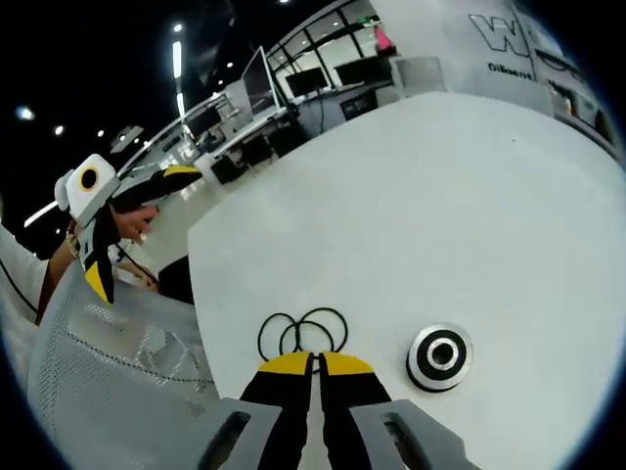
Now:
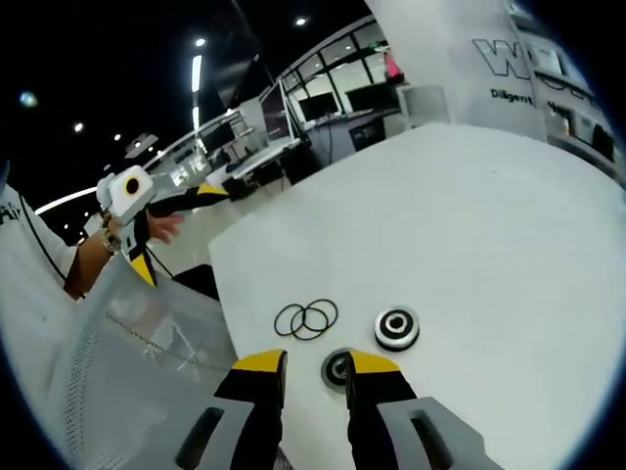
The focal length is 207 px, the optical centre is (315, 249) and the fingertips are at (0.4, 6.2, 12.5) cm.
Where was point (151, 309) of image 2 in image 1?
[113, 327]
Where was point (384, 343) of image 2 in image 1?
[422, 382]
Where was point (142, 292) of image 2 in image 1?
[100, 308]
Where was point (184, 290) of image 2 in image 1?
[153, 296]
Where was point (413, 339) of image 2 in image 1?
[462, 378]
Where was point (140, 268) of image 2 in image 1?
[93, 280]
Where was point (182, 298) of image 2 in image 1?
[150, 306]
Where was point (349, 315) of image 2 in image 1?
[362, 333]
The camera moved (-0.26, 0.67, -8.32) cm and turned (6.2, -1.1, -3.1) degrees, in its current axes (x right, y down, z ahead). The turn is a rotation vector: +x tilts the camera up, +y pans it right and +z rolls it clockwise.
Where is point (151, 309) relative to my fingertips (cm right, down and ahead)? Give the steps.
Match in image 1: (113, 327)
Lens distortion: too large to triangulate
Estimated depth: about 20.7 cm
Right of the camera: about -22.4 cm
Down from the camera: about 8.3 cm
Offset = (right, down, depth) - fingertips = (-22.4, 8.3, 20.7) - (0.4, 6.2, 12.5) = (-22.8, 2.1, 8.2) cm
Between the fingers? no
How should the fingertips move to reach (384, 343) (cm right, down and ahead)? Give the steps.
Match in image 1: (422, 382)
Lens distortion: too large to triangulate
Estimated depth: about 16.2 cm
Right of the camera: about 6.1 cm
Down from the camera: about 8.3 cm
Offset = (right, down, depth) - fingertips = (6.1, 8.3, 16.2) - (0.4, 6.2, 12.5) = (5.7, 2.1, 3.7) cm
Between the fingers? no
